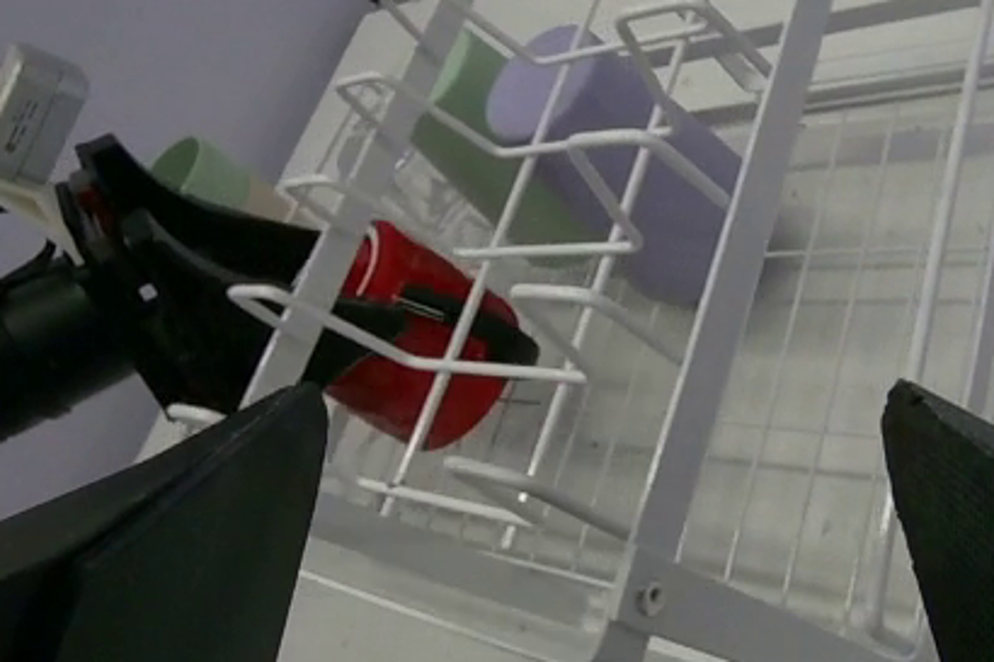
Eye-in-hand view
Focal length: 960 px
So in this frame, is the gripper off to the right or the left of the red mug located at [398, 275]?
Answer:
Right.
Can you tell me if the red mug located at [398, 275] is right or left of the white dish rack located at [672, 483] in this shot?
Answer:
Left.
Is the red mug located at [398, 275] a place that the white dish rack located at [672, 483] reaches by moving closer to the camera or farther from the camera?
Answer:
Farther.
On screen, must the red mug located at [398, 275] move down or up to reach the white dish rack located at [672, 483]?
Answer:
Down.
